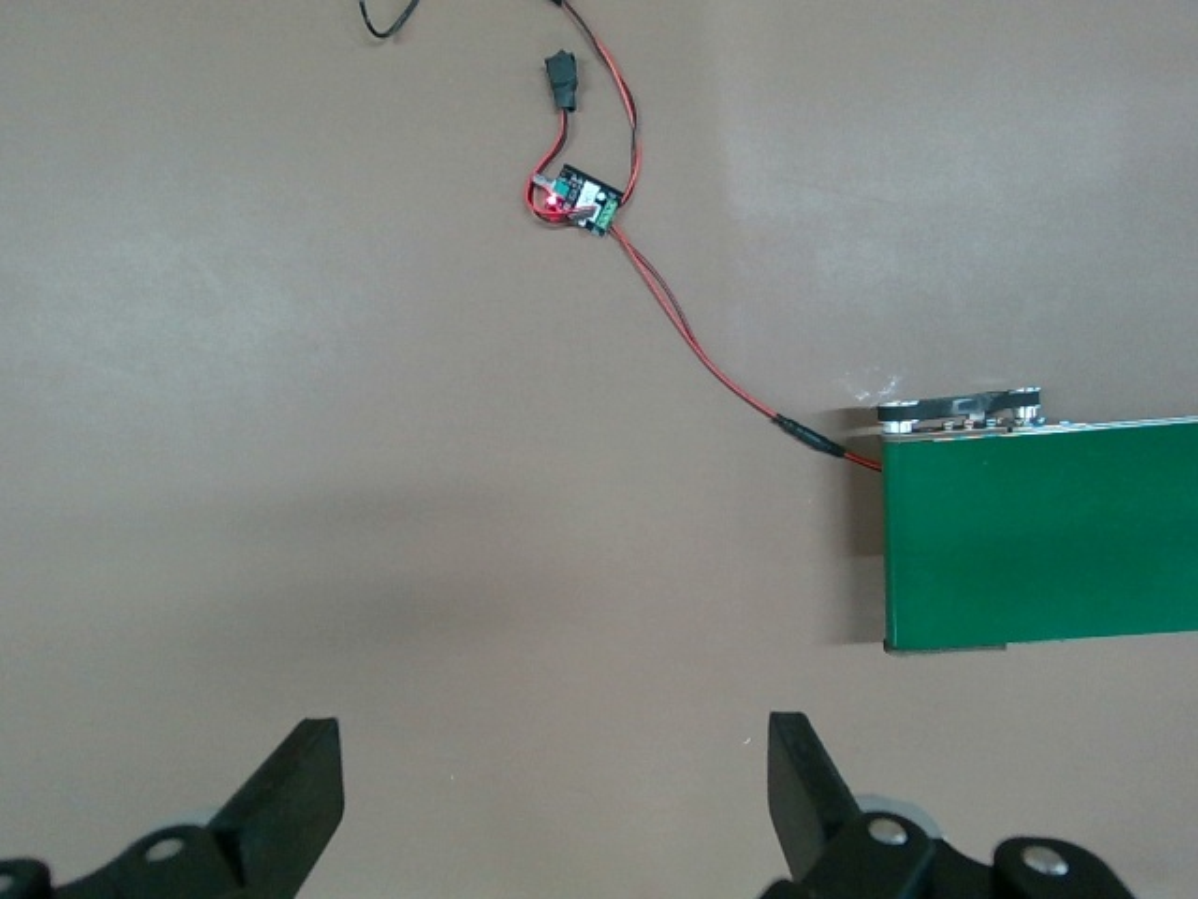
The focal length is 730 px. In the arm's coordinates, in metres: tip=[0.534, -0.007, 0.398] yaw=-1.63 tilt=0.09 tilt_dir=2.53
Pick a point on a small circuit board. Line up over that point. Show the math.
Small circuit board: at (581, 191)
Where the gripper would land: (615, 453)
Error right in the image ≈ -0.023 m
Error up in the image ≈ 0.195 m
Image right, in the arm's axes = (cos(yaw), sin(yaw)) = (cos(-1.63), sin(-1.63)) = (-0.059, -0.998)
Image up, in the arm's axes = (-sin(yaw), cos(yaw)) = (0.998, -0.059)
Move = error right × image right + error up × image up = -0.023 × (-0.059, -0.998) + 0.195 × (0.998, -0.059) = (0.196, 0.011) m
Goal = tip + move = (0.534, -0.007) + (0.196, 0.011) = (0.730, 0.004) m
Length of the move = √(0.196² + 0.011²) = 0.196 m
Lined up before moving (within 0.02 m)? 0.196 ≥ 0.02, so no
